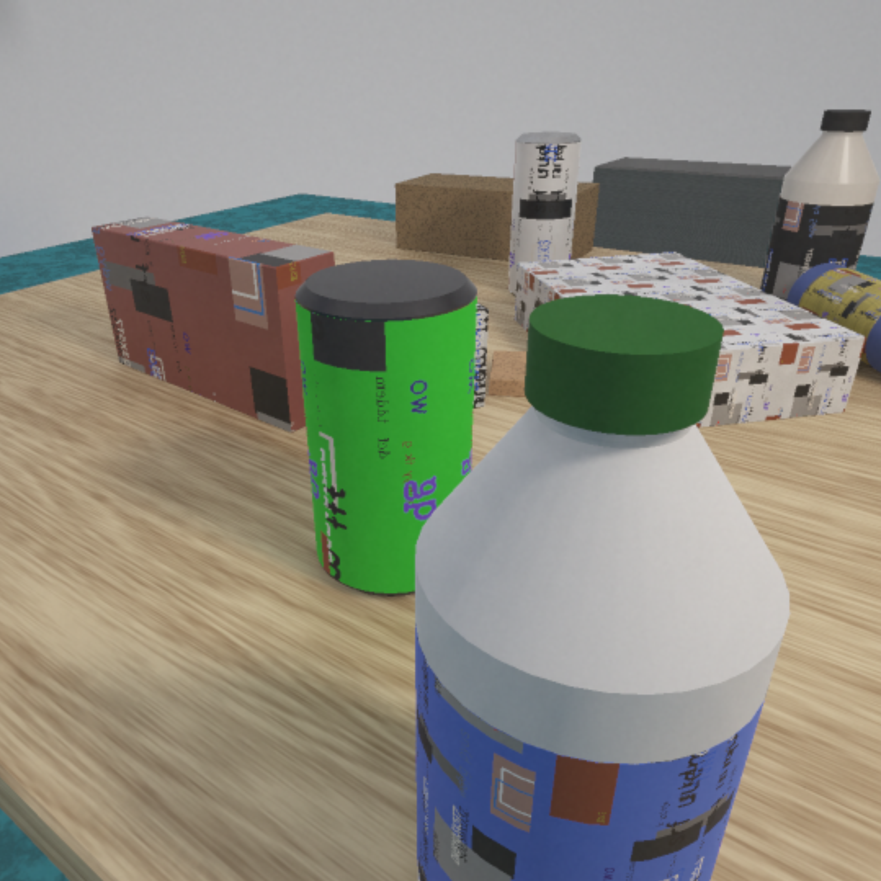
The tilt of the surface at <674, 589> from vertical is 34°.
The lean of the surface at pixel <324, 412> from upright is 0°.
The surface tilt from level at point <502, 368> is 0°.
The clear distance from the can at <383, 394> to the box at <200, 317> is 10 centimeters.
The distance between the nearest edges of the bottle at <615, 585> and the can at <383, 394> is 9 centimeters.
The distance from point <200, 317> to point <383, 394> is 23 centimeters.
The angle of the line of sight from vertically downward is 62°.
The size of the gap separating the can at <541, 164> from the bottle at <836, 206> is 15 centimeters.
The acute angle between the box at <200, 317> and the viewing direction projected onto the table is 54°.
